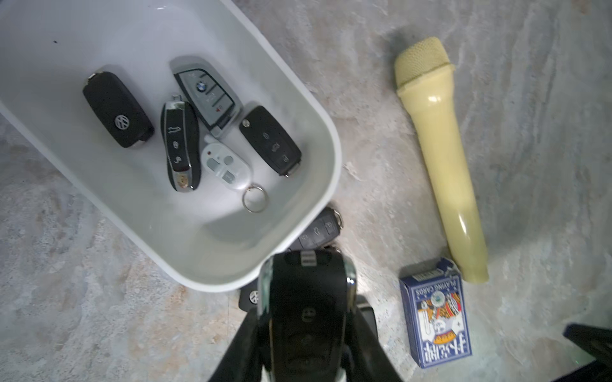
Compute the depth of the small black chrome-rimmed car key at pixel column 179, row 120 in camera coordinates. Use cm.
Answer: 19.4 cm.
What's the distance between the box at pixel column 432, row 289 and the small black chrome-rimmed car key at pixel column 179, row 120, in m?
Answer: 0.296 m.
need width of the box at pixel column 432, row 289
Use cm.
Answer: 6.3 cm.
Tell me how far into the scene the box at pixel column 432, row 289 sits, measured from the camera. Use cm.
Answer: 22.7 cm.
